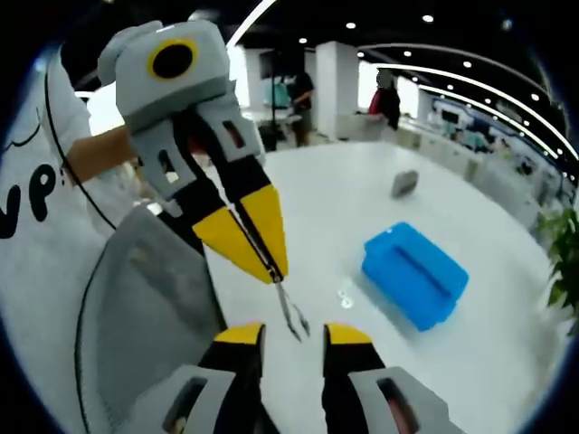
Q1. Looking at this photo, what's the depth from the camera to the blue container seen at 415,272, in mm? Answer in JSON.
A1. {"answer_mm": 288}

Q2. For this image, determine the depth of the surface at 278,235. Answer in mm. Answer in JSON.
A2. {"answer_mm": 96}

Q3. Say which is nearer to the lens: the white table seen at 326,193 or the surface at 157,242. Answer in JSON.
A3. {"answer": "surface at 157,242"}

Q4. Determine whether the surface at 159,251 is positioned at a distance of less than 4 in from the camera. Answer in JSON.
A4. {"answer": false}

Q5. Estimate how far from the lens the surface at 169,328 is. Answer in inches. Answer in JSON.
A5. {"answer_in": 7.9}

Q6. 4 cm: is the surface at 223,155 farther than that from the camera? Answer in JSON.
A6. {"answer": true}

